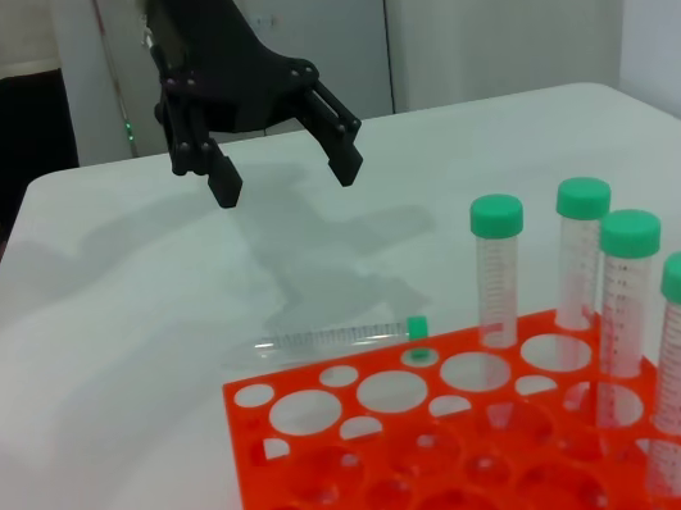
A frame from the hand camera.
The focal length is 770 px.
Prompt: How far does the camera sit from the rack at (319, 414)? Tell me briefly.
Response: The range from the camera to the rack at (319, 414) is 399 mm.

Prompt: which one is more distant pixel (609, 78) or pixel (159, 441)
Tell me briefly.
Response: Of pixel (609, 78) and pixel (159, 441), the one with the larger depth is pixel (609, 78).

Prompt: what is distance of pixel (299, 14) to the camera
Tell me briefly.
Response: From the lens, pixel (299, 14) is about 1870 mm away.

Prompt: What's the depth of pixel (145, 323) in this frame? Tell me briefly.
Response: Along the camera's viewing axis, pixel (145, 323) is 505 mm out.

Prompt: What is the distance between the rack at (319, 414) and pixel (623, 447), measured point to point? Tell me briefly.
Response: Measured in 3D, the distance from the rack at (319, 414) to pixel (623, 447) is 157 mm.

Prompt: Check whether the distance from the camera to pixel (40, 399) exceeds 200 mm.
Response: Yep

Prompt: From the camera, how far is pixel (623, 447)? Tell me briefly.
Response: Along the camera's viewing axis, pixel (623, 447) is 295 mm out.

